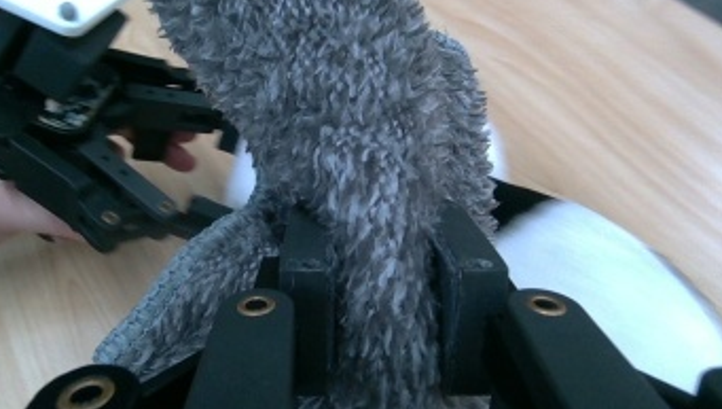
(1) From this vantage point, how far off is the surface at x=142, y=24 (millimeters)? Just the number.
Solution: 383
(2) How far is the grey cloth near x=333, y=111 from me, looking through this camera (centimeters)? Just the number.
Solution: 9.5
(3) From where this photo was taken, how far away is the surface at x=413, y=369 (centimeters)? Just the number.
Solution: 8.3
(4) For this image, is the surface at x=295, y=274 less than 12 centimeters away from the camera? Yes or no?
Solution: yes
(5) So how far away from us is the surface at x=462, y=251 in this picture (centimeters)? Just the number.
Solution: 8.3
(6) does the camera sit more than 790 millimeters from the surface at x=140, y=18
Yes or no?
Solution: no
